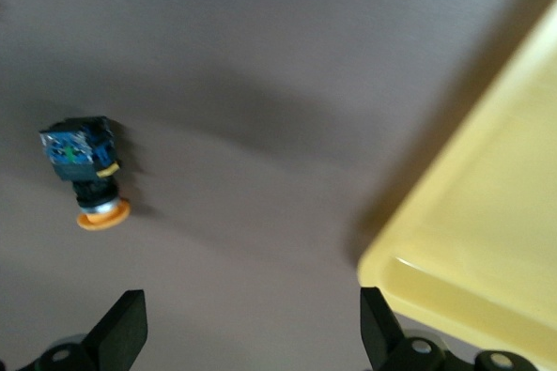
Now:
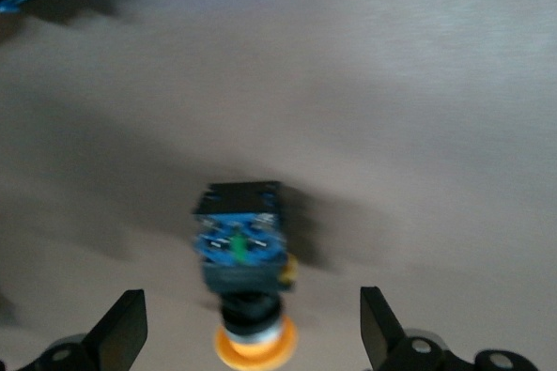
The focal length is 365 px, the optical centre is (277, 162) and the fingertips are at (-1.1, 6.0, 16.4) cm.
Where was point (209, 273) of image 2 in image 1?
[56, 168]
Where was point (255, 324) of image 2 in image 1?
[94, 200]
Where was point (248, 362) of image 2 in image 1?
[94, 224]
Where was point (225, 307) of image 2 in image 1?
[76, 191]
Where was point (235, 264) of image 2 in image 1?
[69, 163]
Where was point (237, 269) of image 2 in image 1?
[70, 166]
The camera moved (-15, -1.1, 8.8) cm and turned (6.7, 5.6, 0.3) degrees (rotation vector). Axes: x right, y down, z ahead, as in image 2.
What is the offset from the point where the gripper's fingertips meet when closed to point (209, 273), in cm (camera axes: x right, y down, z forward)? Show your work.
Match in image 1: (56, 168)
Lens distortion: small
With the camera's turn undone = (56, 168) rotated by (-6.7, -5.6, -0.3) degrees = (2, 214)
Parallax in x = 2 - 209 = -207 px
Pixels from centre = 2 - 277 = -275 px
Depth = (focal length * move right - pixels from centre * move ahead) / parallax = (365 * (-15) - (-275) * 8.8) / (-207) = (-5475 - (-2420)) / (-207) = -3055 / (-207) = 14.8 cm
Right of the camera = (x - centre x) * depth / focal length = (209 - 277) * 14.8 / 365 = -2.8 cm
Down from the camera = (y - centre y) * depth / focal length = (273 - 162) * 14.8 / 365 = 4.5 cm
From the fingertips = (right, down, depth) - fingertips = (-2.8, 4.5, 14.8) - (-1.1, 6.0, 16.4) = (-1.7, -1.5, -1.6) cm
Between the fingers? maybe
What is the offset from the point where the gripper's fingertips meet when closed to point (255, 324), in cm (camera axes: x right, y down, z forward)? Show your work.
Match in image 1: (94, 200)
Lens distortion: small
With the camera's turn undone = (94, 200) rotated by (-6.7, -5.6, -0.3) degrees = (43, 249)
Parallax in x = 43 - 255 = -212 px
Pixels from centre = 43 - 277 = -234 px
Depth = (focal length * move right - pixels from centre * move ahead) / parallax = (365 * (-15) - (-234) * 8.8) / (-212) = (-5475 - (-2059.2)) / (-212) = -3415.8 / (-212) = 16.1 cm
Right of the camera = (x - centre x) * depth / focal length = (255 - 277) * 16.1 / 365 = -1.0 cm
Down from the camera = (y - centre y) * depth / focal length = (324 - 162) * 16.1 / 365 = 7.1 cm
From the fingertips = (right, down, depth) - fingertips = (-1.0, 7.1, 16.1) - (-1.1, 6.0, 16.4) = (0.1, 1.1, -0.3) cm
Between the fingers? maybe
